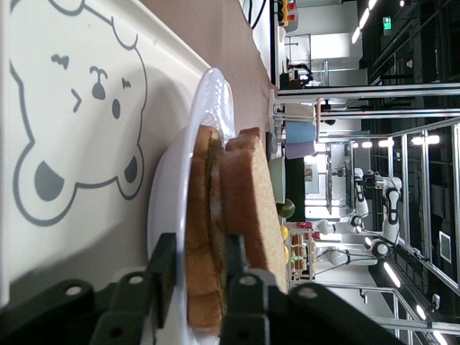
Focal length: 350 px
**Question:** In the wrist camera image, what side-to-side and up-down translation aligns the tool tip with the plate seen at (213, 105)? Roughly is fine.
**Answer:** right: 0 centimeters / up: 7 centimeters

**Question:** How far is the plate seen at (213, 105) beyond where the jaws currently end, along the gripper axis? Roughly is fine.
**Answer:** roughly 10 centimeters

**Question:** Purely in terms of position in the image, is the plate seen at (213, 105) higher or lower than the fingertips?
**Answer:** higher

